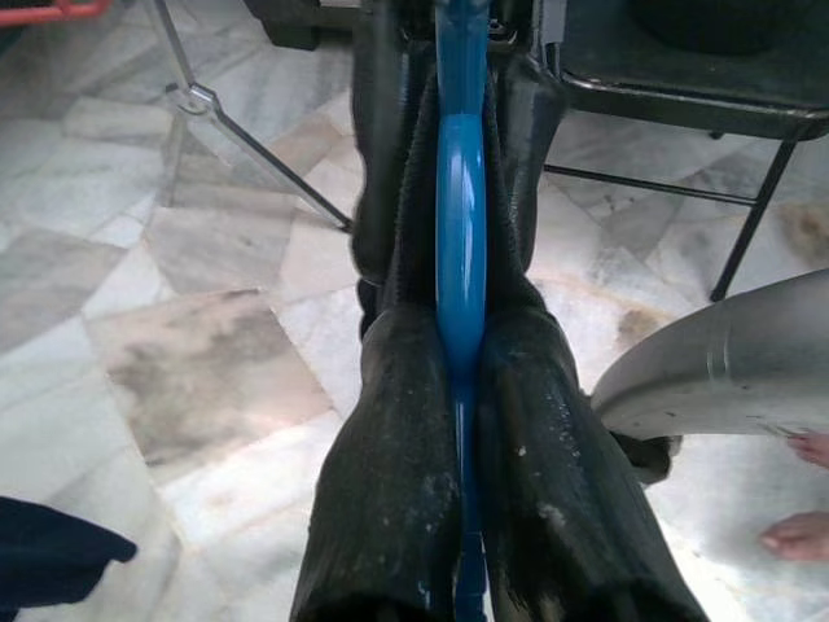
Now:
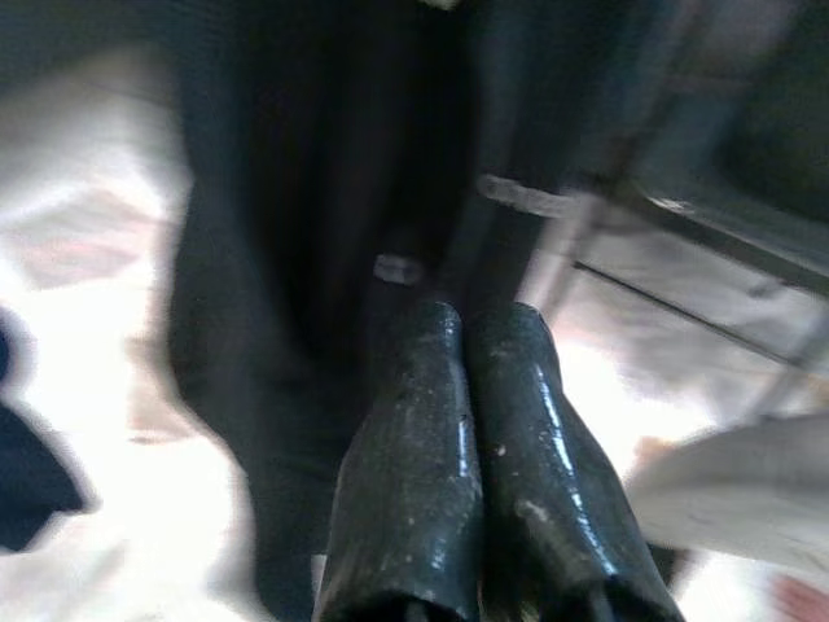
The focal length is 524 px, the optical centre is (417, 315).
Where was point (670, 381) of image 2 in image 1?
[637, 252]
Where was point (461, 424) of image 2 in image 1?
on the gripper
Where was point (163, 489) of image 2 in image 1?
[196, 499]
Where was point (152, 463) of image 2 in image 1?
[177, 480]
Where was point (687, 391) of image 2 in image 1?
[655, 257]
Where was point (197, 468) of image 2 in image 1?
[220, 472]
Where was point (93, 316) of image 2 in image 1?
[75, 362]
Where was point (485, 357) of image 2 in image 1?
on the gripper
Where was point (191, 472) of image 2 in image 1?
[215, 477]
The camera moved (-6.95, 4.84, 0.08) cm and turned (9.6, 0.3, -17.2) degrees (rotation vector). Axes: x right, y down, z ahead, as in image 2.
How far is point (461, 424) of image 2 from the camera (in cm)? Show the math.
Match in image 1: it moves with the camera, so can't triangulate
Estimated depth ~ 6.0 cm
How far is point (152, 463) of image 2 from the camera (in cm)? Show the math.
Match in image 1: (177, 480)
Lens distortion: small
Without the rotation = (177, 480) rotated by (-9.6, -0.3, 17.2) degrees = (106, 496)
Parallax in x = 106 - 152 = -46 px
Pixels from centre = 106 - 417 = -311 px
Depth = (focal length * move right - pixels from centre * move ahead) / parallax = (524 * (-6.95) - (-311) * 0.08) / (-46) = (-3641.8 - (-24.88)) / (-46) = -3616.92 / (-46) = 78.6 cm
